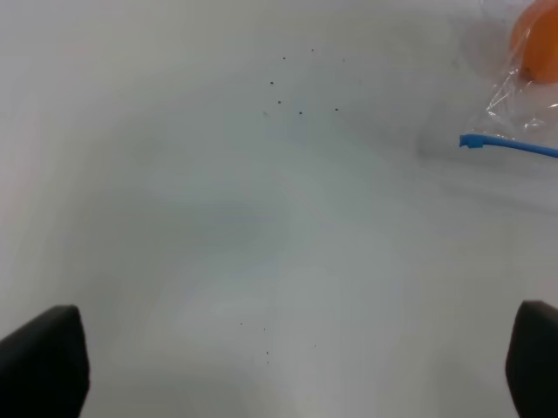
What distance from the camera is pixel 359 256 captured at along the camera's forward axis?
39.4 centimetres

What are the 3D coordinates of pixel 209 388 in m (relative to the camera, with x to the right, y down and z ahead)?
(-0.047, 0.125, 0.364)

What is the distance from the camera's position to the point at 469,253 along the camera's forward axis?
0.395 m

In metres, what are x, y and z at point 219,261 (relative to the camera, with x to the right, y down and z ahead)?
(-0.044, 0.041, 0.394)

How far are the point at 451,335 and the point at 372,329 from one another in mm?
55

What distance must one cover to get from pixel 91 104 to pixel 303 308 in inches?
9.44

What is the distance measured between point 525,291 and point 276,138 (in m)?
0.218

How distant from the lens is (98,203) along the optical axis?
410 millimetres

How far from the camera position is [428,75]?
447mm

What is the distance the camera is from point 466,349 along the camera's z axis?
37.2cm

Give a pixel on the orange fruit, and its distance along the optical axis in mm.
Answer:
(537, 48), 415 mm

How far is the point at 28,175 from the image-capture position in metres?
0.417

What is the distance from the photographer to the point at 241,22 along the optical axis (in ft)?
1.525

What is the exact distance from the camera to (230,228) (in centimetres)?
40.2

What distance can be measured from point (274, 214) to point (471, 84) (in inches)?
7.83
